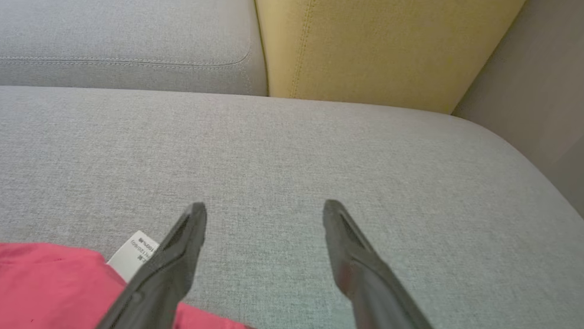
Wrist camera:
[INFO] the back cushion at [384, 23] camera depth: 387 mm
